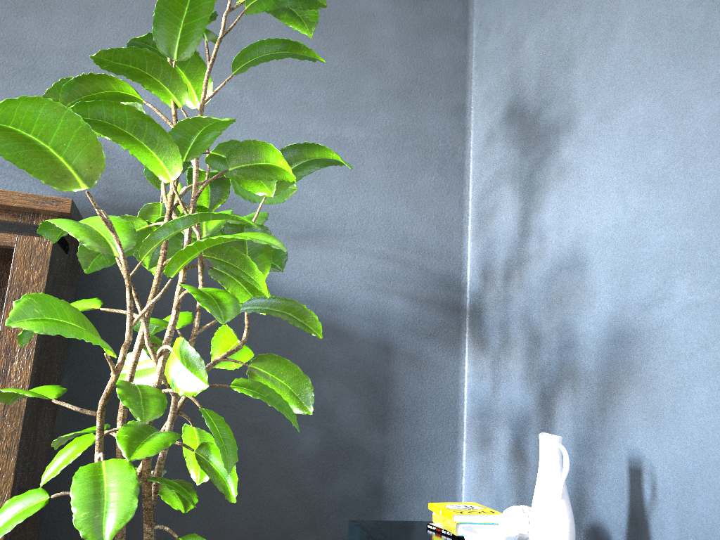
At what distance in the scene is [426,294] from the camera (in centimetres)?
233

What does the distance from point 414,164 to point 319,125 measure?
39cm

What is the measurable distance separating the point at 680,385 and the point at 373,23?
1824 millimetres

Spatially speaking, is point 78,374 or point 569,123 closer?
point 569,123

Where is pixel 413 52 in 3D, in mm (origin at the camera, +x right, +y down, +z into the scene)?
(216, -916, 2509)

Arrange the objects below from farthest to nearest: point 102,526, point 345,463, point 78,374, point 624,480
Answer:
point 345,463
point 78,374
point 624,480
point 102,526

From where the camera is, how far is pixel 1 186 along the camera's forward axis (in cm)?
201

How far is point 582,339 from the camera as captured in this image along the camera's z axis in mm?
1645

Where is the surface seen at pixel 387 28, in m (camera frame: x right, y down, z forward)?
(0.11, -1.01, 2.50)

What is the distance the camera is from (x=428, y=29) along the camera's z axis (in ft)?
8.36

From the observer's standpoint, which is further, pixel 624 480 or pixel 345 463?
pixel 345 463

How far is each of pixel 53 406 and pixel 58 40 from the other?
124 cm

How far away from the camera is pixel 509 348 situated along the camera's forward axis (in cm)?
202

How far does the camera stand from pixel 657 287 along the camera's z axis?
4.58 feet

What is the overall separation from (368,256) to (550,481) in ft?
3.94

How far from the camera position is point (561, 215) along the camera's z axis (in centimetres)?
181

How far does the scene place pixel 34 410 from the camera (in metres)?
1.62

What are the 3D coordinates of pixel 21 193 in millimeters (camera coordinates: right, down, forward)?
(-856, -218, 1576)

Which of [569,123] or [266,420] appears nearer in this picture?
[569,123]

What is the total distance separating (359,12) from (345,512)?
188cm

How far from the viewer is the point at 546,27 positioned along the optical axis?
79.3 inches

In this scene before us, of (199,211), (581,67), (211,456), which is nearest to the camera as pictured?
(211,456)

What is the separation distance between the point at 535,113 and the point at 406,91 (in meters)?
0.62
